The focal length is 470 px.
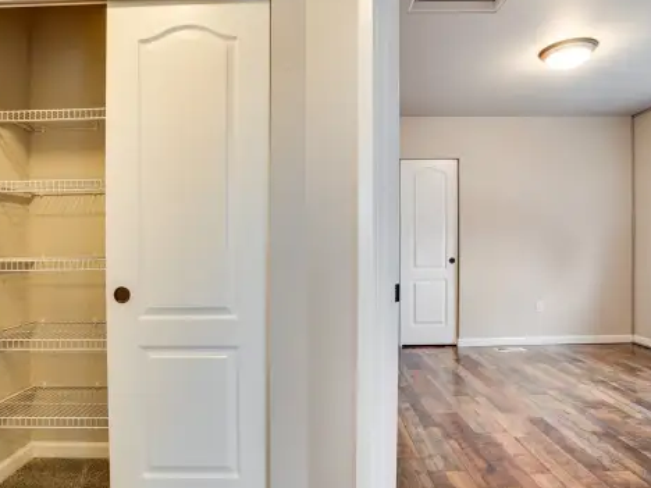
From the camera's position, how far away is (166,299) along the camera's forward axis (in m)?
1.91

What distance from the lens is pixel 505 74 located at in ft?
13.8

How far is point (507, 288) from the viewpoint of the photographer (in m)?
5.46

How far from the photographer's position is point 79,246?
2.50 metres

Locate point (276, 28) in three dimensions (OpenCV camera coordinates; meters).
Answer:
(-0.20, -0.85, 1.88)

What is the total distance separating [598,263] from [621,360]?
1.26m

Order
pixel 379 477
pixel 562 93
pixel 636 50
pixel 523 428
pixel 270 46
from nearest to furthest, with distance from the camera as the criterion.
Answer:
pixel 379 477
pixel 270 46
pixel 523 428
pixel 636 50
pixel 562 93

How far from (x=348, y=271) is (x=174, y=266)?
0.73m

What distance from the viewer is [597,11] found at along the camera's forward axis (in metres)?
3.14

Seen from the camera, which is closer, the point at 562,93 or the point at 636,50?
the point at 636,50

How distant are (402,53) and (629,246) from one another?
12.2 ft

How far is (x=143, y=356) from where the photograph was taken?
6.23ft

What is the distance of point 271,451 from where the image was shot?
183 cm

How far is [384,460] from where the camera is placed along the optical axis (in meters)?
1.56

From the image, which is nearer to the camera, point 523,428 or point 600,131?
point 523,428

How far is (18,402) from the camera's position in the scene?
235 centimetres

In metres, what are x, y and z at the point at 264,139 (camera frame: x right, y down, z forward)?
(-0.24, -0.42, 1.90)

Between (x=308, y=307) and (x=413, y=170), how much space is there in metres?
3.91

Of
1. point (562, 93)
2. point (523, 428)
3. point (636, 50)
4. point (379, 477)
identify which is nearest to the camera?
point (379, 477)

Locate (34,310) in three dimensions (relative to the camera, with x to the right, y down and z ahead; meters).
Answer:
(-1.55, 0.35, 2.48)

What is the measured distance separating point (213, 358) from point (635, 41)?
3.78 m

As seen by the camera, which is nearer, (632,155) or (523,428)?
(523,428)

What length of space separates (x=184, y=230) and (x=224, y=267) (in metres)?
0.22
